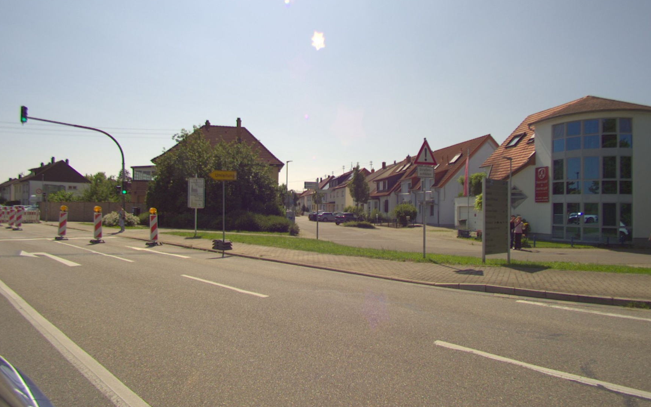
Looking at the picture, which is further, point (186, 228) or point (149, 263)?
point (186, 228)

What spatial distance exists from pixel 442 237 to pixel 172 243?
845 inches

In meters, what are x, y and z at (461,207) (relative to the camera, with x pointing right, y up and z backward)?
(12.99, -0.36, -35.96)

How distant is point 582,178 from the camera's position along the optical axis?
2382 cm

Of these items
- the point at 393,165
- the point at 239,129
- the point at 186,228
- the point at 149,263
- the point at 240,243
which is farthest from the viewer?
the point at 393,165

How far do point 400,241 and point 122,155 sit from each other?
18663 mm

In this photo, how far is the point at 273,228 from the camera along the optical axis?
26933 millimetres

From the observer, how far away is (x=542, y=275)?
28.2 feet

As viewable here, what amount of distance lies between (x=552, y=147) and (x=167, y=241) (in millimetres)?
24939

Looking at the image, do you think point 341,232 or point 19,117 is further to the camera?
point 341,232

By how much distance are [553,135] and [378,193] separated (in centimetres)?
3262

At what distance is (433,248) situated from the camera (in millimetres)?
20876

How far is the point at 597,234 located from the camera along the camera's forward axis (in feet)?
77.2

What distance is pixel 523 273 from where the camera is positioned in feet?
28.8

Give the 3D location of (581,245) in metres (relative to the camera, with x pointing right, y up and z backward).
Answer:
(15.71, -2.50, -23.15)

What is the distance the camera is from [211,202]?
97.8ft

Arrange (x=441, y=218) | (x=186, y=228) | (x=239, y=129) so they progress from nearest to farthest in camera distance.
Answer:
(x=186, y=228) < (x=441, y=218) < (x=239, y=129)

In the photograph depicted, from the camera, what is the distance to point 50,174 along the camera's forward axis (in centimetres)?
7131

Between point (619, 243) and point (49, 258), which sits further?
point (619, 243)

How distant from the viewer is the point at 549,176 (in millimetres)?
25541

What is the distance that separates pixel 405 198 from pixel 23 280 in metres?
44.8

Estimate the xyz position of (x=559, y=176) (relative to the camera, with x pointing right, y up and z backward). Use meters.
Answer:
(15.66, 1.77, -25.21)

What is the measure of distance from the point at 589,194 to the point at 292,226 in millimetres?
19099
